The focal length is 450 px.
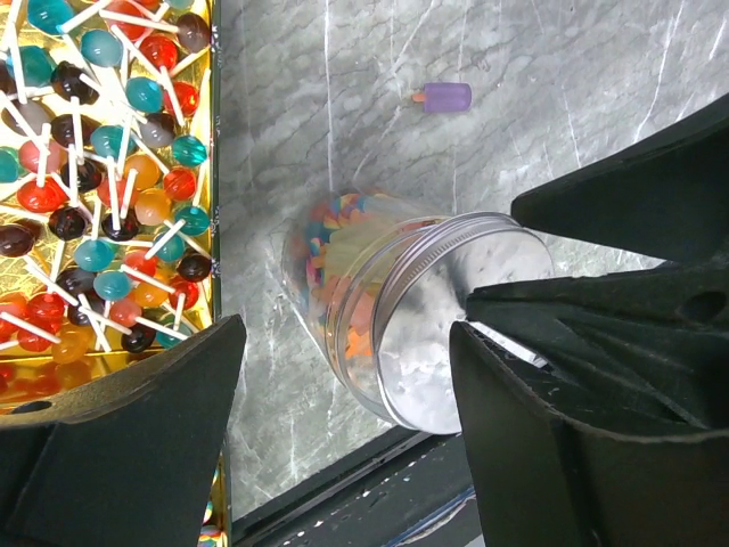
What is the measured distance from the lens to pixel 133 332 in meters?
0.209

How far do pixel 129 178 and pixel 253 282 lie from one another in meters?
0.080

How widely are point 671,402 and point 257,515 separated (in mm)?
266

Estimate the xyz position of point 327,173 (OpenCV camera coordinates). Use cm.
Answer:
(-1.9, -5.4, 23.5)

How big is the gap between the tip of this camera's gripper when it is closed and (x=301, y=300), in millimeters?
67

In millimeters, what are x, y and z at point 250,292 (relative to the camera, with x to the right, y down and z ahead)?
(-61, 9, 241)

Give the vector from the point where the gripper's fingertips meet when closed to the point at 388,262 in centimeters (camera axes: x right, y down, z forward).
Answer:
(1.5, -2.2, 0.6)

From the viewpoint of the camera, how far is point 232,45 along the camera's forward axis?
20.0 cm

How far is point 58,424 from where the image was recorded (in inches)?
2.38

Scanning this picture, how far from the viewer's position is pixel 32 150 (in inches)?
6.86

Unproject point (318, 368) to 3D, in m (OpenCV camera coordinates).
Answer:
(-0.027, 0.056, 0.272)

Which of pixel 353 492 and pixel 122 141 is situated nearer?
pixel 122 141

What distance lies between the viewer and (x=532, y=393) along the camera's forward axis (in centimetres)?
8.5

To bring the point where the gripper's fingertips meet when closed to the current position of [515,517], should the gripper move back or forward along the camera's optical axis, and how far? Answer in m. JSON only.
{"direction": "back", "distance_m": 0.065}

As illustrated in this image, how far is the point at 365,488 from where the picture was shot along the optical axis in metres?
0.318

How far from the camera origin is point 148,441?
8.5cm

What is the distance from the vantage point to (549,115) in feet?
0.892

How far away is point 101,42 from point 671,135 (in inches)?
8.00

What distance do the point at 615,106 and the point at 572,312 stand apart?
229mm

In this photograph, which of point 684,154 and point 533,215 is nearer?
point 684,154

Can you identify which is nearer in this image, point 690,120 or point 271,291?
point 690,120

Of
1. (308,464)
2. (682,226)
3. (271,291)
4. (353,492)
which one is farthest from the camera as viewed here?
(353,492)

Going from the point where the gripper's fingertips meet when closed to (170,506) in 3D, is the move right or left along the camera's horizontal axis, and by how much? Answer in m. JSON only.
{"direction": "left", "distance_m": 0.035}

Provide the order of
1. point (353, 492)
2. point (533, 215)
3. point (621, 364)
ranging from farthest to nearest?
1. point (353, 492)
2. point (533, 215)
3. point (621, 364)

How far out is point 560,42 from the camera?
25.9 cm

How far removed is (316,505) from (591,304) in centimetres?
26.4

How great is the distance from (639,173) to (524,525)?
0.116 m
